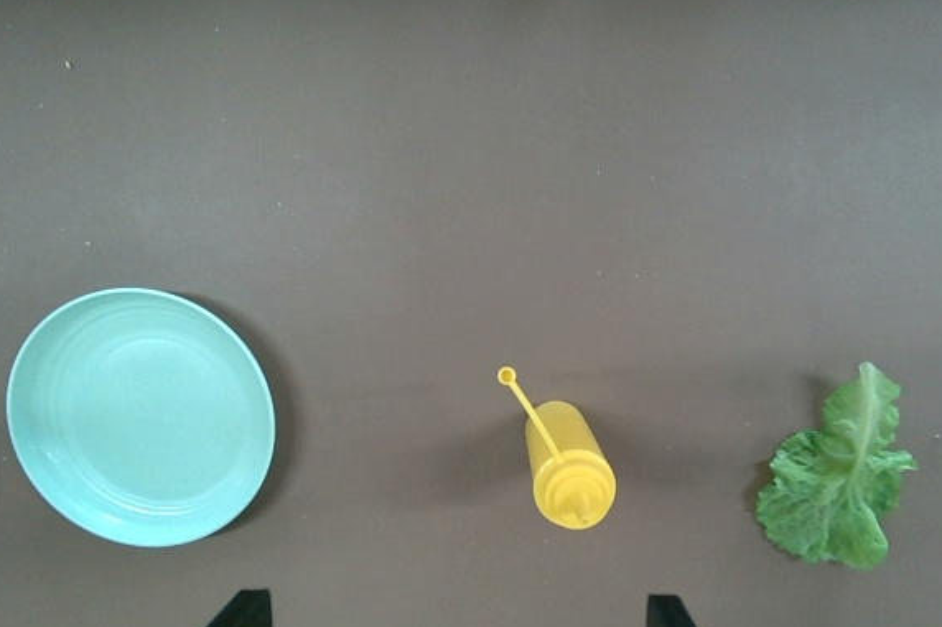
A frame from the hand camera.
With x increasing to the right across the image, is the x-coordinate of the yellow squeeze bottle at (575, 487) greater than that of the lettuce leaf?
(1) no
(2) yes
Answer:
(1)
The arm sets a ruler down so it separates the yellow squeeze bottle at (575, 487) from the lettuce leaf. Which side of the ruler is the lettuce leaf on in the image, left or right?
(1) left
(2) right
Answer:
(2)
To move the mint green plate at (139, 405) toward the frame edge it is already nearest, should the wrist yaw left or right?
(1) right
(2) left
Answer:
(1)
